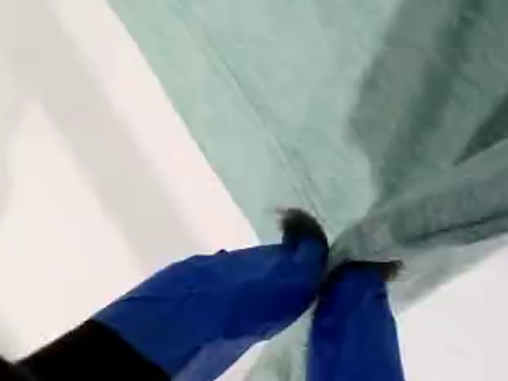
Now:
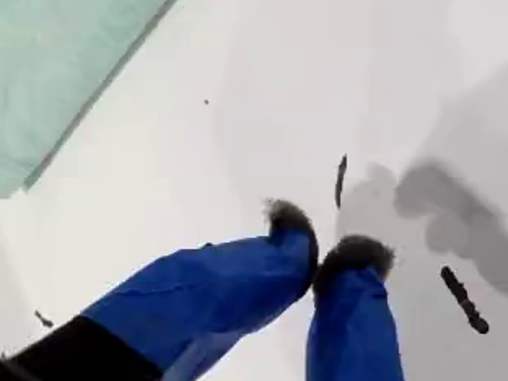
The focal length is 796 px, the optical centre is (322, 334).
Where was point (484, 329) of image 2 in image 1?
out of view
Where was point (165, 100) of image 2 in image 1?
out of view
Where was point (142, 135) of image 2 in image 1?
out of view
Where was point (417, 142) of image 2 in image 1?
out of view
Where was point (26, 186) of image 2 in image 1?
hidden
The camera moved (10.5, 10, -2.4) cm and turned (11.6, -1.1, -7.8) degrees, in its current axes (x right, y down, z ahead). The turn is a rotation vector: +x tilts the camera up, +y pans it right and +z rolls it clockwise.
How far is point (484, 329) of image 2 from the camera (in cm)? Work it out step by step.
Same point in image 1: out of view, so can't triangulate
Depth by eye: about 16.4 cm
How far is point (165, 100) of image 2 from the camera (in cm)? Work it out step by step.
Same point in image 1: out of view, so can't triangulate
Depth by eye: about 22.1 cm
